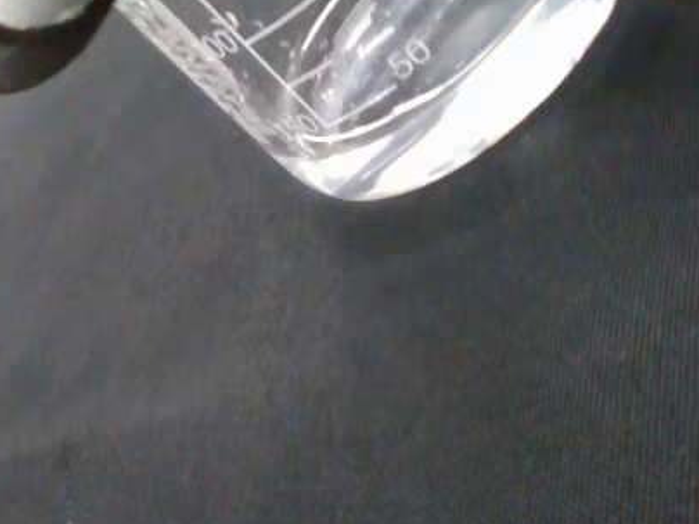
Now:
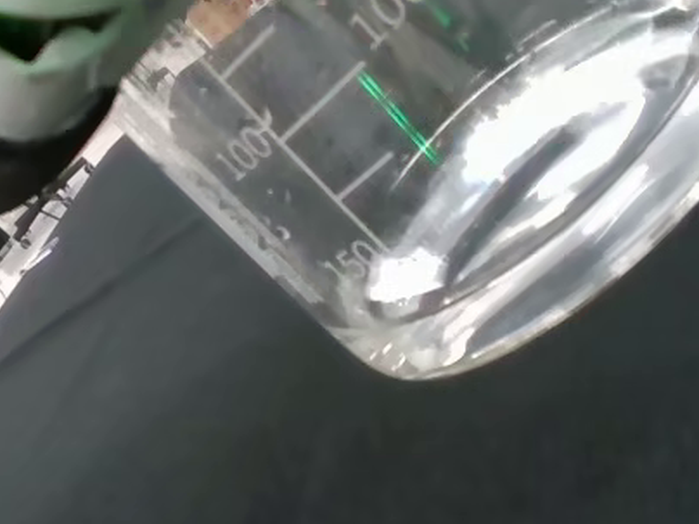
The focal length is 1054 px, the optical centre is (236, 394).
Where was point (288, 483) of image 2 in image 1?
[80, 144]
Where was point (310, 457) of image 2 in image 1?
[102, 116]
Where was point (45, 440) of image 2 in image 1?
out of view
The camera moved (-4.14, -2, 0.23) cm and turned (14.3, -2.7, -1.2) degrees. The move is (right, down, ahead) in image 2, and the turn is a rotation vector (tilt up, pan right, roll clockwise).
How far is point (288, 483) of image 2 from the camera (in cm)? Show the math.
In image 1: (80, 144)
Lens distortion: small
With the camera's turn undone = (80, 144) rotated by (-14.3, 2.7, 1.2) degrees = (137, 410)
Disparity in x = 137 - 288 = -151 px
Pixels from centre = 137 - 236 = -99 px
Depth = (focal length · move right - pixels from centre · move ahead) / disparity = (1054 · (-4.14) - (-99) · 0.23) / (-151) = (-4363.56 - (-22.77)) / (-151) = -4340.79 / (-151) = 28.7 cm
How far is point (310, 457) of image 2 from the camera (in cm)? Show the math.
In image 1: (102, 116)
Lens distortion: small
With the camera's turn undone = (102, 116) rotated by (-14.3, 2.7, 1.2) degrees = (159, 384)
Disparity in x = 159 - 310 = -151 px
Pixels from centre = 159 - 236 = -77 px
Depth = (focal length · move right - pixels from centre · move ahead) / disparity = (1054 · (-4.14) - (-77) · 0.23) / (-151) = (-4363.56 - (-17.71)) / (-151) = -4345.85 / (-151) = 28.8 cm
